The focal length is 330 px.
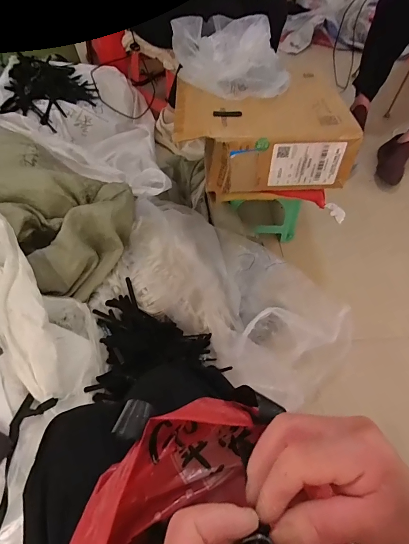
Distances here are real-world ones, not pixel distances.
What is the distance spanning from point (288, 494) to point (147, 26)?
1317 mm

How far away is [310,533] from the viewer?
0.532 ft

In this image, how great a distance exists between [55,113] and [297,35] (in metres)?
1.43

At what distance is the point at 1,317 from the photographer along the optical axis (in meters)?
0.56

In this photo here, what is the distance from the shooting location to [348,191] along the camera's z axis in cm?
113.8

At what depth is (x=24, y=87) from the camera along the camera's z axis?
1.07 meters

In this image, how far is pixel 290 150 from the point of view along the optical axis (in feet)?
2.27

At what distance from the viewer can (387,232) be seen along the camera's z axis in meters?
1.08

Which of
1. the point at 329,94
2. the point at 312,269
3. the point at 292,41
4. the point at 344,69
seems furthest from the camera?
the point at 292,41

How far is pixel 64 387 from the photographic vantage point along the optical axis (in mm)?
603

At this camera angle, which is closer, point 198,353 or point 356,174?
point 198,353

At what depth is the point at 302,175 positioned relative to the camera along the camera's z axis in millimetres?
734

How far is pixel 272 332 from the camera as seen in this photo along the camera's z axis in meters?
0.78

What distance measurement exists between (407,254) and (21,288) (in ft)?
3.57

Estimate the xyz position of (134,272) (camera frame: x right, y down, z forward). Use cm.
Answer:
(-16.2, 0.2, 75.6)

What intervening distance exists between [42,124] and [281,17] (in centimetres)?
82.9

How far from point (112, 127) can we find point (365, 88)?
97.5 cm

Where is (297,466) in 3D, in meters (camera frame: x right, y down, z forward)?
(0.047, 0.099, 0.168)

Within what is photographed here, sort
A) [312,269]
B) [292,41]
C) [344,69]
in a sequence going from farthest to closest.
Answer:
1. [292,41]
2. [344,69]
3. [312,269]

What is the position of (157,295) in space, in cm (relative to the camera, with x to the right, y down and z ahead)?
(-10.4, 5.1, 72.4)

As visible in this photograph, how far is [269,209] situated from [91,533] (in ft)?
3.23

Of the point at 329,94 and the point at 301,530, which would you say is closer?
the point at 301,530

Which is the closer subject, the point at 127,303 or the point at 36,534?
the point at 36,534
